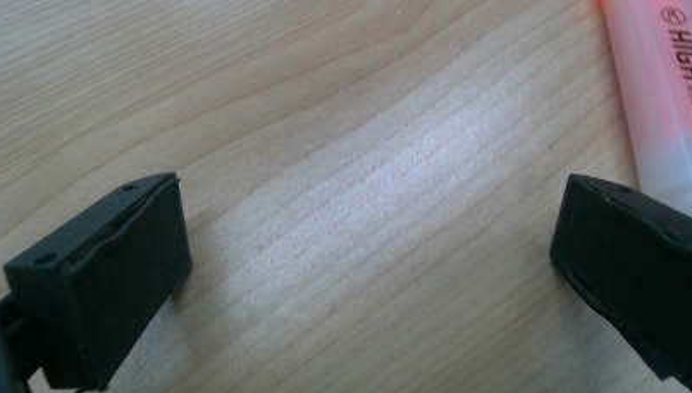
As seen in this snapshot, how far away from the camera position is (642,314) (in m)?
0.064

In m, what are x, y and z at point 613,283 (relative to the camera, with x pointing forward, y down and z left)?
(0.070, 0.016, -0.050)

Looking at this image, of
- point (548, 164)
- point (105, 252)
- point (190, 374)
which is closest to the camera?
point (105, 252)

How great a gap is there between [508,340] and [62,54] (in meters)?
0.156

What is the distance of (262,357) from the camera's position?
8.7 centimetres

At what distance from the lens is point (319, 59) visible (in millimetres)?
120

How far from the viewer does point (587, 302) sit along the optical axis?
77 mm

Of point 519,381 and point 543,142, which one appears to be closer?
point 519,381

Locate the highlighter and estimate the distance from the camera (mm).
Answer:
(668, 90), 102 mm

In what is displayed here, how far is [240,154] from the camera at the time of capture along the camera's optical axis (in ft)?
0.350

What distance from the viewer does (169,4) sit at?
128 mm

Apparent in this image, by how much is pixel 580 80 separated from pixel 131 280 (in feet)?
0.443

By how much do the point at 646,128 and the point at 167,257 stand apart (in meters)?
0.127

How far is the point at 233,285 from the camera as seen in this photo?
3.66 inches

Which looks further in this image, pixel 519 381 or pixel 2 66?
pixel 2 66

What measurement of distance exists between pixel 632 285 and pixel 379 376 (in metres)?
0.054

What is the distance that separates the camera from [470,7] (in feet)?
0.422

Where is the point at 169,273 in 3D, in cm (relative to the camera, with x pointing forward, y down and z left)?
(7.8, 1.6, 3.7)
